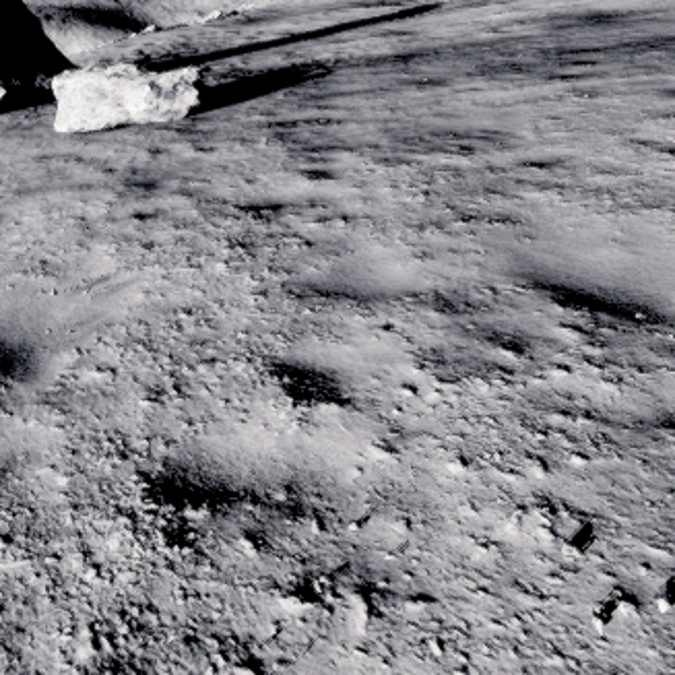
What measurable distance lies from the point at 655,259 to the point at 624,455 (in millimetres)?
2131

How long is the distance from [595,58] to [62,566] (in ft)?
36.5

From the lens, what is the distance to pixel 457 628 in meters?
2.57

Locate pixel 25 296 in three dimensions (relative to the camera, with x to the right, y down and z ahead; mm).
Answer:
(-2793, -373, 5554)

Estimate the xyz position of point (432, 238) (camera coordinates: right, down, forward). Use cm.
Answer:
(75, -83, 563)

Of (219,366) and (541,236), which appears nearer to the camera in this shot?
(219,366)

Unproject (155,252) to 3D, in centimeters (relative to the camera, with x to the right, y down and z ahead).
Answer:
(-174, -81, 607)

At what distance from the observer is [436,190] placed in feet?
21.6

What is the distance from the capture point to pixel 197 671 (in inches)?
96.9

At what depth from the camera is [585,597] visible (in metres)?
2.66

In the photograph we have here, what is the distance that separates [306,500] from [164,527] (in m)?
0.69

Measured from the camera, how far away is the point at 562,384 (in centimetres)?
378

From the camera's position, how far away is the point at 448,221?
5.90 metres

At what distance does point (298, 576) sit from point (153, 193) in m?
6.02

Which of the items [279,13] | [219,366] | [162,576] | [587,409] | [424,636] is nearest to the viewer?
[424,636]

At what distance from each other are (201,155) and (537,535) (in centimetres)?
757

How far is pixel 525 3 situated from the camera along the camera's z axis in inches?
830

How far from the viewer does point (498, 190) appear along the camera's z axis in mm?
6389

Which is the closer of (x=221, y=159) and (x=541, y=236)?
(x=541, y=236)

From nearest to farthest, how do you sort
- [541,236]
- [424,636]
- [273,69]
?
[424,636] → [541,236] → [273,69]

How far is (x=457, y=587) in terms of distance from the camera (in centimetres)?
272

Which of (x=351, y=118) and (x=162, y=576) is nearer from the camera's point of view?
(x=162, y=576)

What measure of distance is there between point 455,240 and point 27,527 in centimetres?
387
